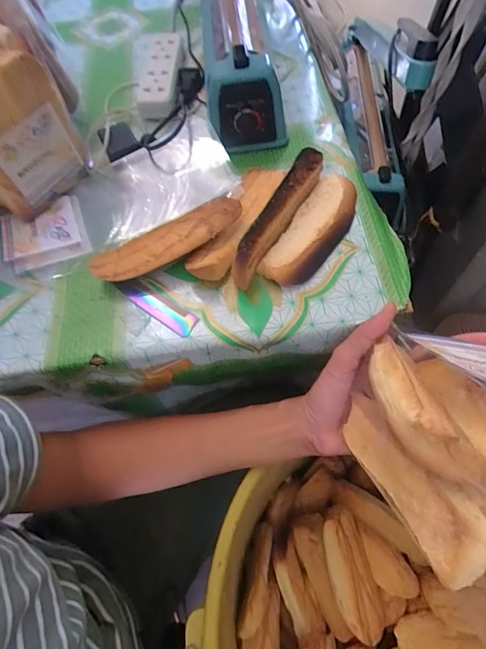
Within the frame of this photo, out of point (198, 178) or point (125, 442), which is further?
point (198, 178)

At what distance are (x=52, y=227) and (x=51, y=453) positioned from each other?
21.9cm

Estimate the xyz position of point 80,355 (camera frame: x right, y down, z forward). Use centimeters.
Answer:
(-13.4, 2.6, 34.5)

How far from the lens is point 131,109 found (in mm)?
492

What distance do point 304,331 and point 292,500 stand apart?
12.01 inches

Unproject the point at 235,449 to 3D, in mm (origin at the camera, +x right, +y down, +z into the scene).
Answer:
(-6, 108, 361)

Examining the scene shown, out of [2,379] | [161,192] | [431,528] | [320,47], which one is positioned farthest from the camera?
[320,47]

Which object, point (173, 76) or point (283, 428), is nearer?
point (283, 428)

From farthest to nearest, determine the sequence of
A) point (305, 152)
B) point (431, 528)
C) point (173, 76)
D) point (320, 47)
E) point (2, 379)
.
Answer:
point (320, 47)
point (173, 76)
point (305, 152)
point (2, 379)
point (431, 528)

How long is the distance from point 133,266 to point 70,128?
16.3 centimetres

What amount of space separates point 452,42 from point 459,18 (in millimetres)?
27

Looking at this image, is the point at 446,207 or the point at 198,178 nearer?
the point at 198,178

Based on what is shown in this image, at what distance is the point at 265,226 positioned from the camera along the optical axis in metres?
0.358

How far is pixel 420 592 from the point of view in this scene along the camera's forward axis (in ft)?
1.485

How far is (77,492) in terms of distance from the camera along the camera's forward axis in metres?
0.367

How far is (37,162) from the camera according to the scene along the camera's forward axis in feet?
1.311

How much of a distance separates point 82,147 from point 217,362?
0.267 meters

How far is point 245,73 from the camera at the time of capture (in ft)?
1.322

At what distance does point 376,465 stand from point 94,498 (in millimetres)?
246

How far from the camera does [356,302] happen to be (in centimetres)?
35.9

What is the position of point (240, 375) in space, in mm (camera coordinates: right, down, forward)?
(-3, 52, 427)

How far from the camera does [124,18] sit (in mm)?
608

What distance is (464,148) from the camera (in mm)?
479
